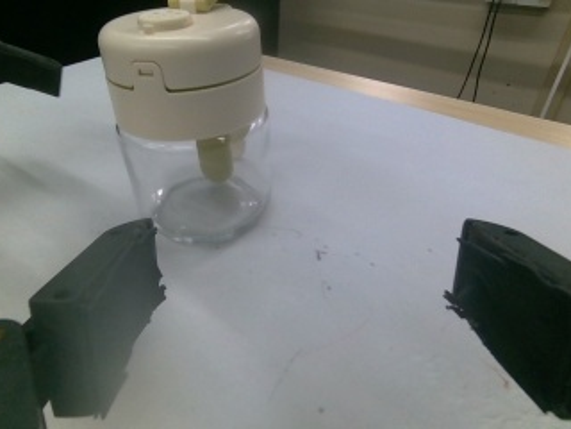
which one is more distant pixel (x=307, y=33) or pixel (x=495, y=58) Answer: pixel (x=307, y=33)
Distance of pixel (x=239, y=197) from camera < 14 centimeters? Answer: nope
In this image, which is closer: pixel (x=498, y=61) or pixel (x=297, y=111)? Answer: pixel (x=297, y=111)
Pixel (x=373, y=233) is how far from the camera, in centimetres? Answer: 23.4 centimeters
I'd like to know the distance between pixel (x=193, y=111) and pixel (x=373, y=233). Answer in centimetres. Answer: 12.6 centimeters
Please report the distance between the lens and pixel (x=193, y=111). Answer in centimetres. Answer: 17.6 centimeters
